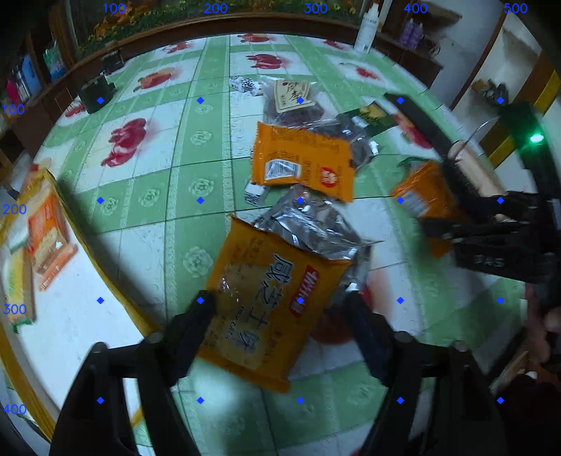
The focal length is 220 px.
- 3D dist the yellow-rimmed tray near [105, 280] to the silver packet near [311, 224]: 0.146m
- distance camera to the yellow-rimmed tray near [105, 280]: 0.105m
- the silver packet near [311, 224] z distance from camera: 0.144m
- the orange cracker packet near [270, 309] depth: 0.102m
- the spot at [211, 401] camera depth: 0.112m
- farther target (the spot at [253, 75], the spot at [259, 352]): the spot at [253, 75]
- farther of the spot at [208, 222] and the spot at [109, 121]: the spot at [109, 121]
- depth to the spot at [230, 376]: 0.121m
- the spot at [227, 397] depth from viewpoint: 0.114m
